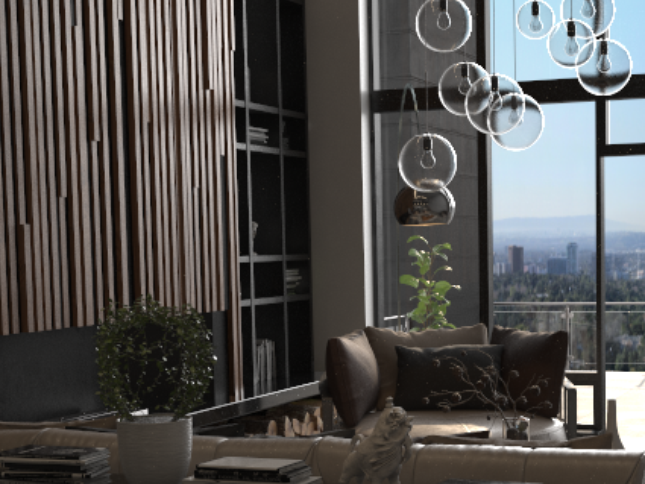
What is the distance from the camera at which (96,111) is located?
7.04 metres

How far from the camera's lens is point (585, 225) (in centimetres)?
932

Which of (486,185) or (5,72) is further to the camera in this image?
(486,185)

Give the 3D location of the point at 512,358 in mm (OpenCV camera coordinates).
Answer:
(1111, 684, 7699)

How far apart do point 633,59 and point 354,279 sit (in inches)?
98.9

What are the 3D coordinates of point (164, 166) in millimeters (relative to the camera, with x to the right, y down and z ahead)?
(-887, -420, 7664)

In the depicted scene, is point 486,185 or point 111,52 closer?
point 111,52

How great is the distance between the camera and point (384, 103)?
32.2ft

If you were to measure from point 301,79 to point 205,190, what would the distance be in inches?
80.4

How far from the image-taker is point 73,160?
22.4ft

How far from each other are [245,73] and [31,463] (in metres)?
5.36

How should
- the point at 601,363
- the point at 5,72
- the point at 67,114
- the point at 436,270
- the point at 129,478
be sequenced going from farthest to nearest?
the point at 436,270 > the point at 601,363 > the point at 67,114 > the point at 5,72 > the point at 129,478

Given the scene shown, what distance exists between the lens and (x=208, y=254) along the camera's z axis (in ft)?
26.7

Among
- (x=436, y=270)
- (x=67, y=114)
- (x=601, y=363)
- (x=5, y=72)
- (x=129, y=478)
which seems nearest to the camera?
(x=129, y=478)

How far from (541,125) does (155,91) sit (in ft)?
9.04

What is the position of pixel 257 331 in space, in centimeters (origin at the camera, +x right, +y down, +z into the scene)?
(-46, 65, 953)

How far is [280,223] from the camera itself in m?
9.45

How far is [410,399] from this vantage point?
304 inches

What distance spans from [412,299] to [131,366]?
2.60 meters

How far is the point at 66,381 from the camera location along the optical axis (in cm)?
753

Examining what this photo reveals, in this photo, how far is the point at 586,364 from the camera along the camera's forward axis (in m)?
9.32

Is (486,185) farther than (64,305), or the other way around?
(486,185)

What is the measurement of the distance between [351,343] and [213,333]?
1.08 m
